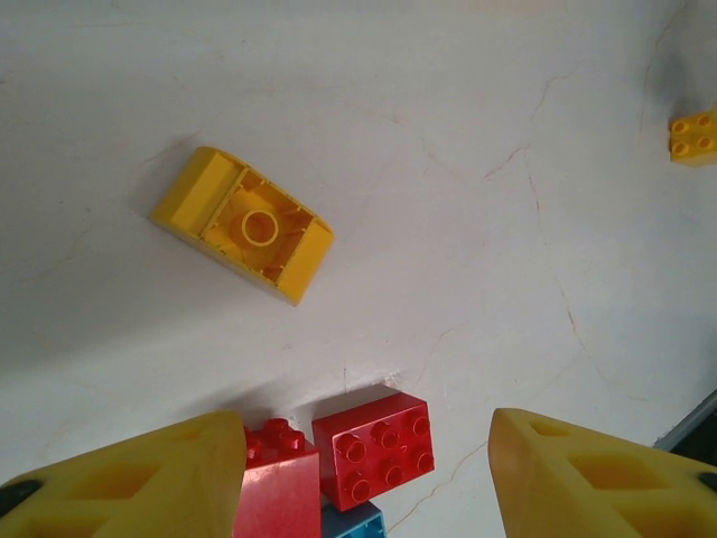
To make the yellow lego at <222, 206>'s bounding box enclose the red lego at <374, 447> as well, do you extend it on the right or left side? Right
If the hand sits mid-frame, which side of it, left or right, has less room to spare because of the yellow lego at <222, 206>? Left
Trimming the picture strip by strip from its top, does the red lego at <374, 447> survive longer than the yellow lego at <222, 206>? Yes
